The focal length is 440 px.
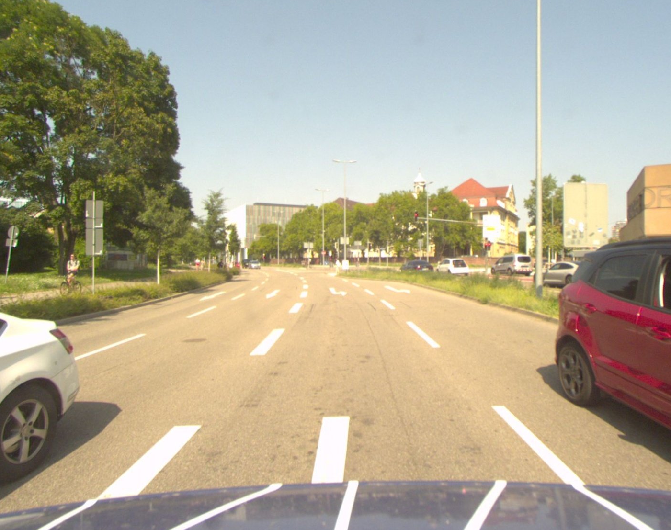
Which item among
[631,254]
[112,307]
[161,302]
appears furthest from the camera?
[631,254]

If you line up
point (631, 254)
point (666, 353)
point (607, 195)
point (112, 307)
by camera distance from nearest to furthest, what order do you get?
point (666, 353) → point (607, 195) → point (112, 307) → point (631, 254)

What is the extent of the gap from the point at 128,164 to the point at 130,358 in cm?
2726

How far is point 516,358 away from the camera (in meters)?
6.87

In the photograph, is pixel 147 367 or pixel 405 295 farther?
pixel 405 295

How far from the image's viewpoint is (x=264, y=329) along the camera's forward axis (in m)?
10.8

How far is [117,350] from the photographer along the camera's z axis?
8852mm

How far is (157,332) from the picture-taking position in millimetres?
11067

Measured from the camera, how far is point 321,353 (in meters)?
7.80

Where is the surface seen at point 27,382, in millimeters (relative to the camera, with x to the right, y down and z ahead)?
(-2332, 896, 3420)

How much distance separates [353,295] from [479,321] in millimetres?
9811

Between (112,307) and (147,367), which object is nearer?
(147,367)

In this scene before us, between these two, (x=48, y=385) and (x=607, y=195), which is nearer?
(x=48, y=385)

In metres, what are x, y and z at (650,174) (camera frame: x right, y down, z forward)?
(21.07, -6.06, 28.27)

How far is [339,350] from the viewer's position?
26.1ft

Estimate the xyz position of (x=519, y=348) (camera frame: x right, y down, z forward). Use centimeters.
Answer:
(329, 148, 762)

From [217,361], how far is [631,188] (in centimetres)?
4183

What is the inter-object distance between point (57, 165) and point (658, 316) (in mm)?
30824

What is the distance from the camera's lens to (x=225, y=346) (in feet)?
29.1

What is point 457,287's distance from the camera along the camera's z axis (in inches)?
678

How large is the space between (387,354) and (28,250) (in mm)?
39661

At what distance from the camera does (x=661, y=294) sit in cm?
329

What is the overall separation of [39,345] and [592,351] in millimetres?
4860
